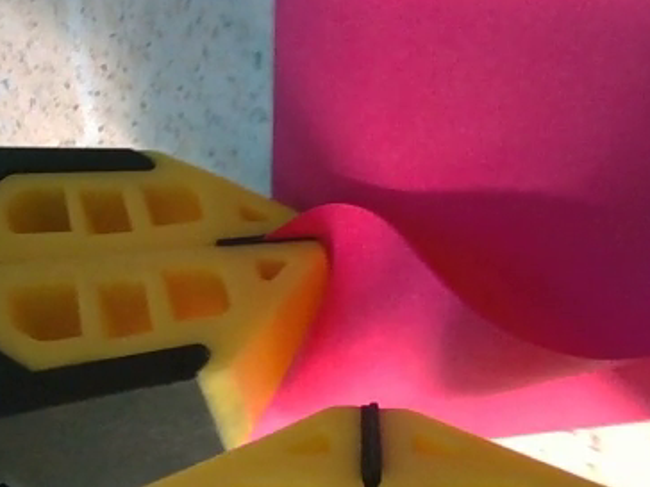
Operator: Straight-line distance, the point at (558,252) to the point at (388,4)? [centimeters] Number only.
Robot: 4.8
Operator: whats closer to the camera the point at (315,453) or the point at (620,434)
Robot: point at (315,453)
Operator: How far is the point at (558,252) from me, looking through this camera? [centimeters] Number only.
Robot: 10.1
